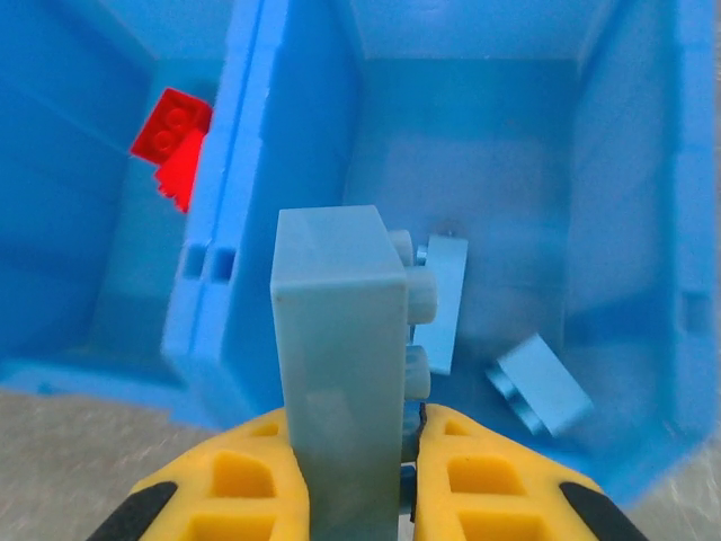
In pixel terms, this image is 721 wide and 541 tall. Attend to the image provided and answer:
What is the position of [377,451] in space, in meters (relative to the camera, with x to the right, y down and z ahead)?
(0.002, 0.032, 0.075)

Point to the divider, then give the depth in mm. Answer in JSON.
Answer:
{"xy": [242, 225], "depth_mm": 149}

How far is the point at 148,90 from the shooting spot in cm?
30.2

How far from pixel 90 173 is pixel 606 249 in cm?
28.4

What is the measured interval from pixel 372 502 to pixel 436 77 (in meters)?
0.247

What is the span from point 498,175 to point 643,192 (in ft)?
0.341

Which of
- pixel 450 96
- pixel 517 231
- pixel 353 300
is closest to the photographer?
pixel 353 300

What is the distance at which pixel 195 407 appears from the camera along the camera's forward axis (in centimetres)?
19.8

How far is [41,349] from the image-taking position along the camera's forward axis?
0.244 metres

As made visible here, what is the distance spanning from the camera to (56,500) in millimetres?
262

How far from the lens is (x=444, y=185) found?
0.252 metres

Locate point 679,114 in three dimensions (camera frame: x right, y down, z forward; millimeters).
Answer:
(95, -46, 131)

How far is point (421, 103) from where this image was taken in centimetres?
26.4

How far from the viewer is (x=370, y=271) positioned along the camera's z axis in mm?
62

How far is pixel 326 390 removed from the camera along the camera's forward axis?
0.224 feet

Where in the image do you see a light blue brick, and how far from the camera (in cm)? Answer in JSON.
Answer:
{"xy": [338, 338], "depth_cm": 6.4}

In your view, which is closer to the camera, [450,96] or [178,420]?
[178,420]

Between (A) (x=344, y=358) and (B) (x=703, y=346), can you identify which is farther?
(B) (x=703, y=346)
